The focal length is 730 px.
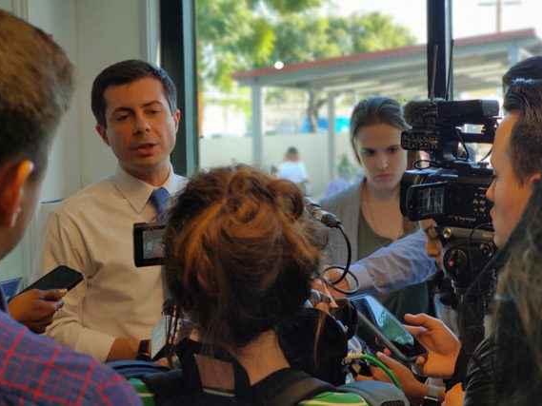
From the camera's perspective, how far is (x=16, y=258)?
2.83 m

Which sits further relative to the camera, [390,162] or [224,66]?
[224,66]

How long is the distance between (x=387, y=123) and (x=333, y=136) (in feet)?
22.4

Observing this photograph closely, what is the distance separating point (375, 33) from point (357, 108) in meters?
7.99

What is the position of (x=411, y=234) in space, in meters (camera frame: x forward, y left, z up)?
(2.25, -0.43, -0.10)

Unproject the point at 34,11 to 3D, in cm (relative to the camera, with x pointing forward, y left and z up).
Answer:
(282, 91, 74)

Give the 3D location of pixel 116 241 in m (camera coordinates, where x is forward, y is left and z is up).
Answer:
(1.88, 0.40, -0.10)

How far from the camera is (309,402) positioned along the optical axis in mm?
1011

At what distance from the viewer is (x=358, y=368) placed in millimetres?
1358

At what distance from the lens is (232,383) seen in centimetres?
106

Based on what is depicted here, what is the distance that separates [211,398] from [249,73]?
621 centimetres

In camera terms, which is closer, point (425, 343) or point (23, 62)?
point (23, 62)

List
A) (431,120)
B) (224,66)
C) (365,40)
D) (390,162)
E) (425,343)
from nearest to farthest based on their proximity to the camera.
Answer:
(425,343)
(431,120)
(390,162)
(224,66)
(365,40)

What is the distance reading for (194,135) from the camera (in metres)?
3.24

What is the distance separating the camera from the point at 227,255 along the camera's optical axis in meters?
1.04

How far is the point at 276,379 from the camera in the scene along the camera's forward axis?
41.2 inches

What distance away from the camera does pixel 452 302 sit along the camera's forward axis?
6.39 ft

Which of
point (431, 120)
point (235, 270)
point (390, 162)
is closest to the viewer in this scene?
point (235, 270)

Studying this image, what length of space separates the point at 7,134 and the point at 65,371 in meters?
0.23

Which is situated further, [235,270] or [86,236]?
[86,236]

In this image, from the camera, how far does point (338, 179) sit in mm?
8449

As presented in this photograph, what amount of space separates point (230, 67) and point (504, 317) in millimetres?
7585

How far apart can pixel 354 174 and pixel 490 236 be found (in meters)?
7.43
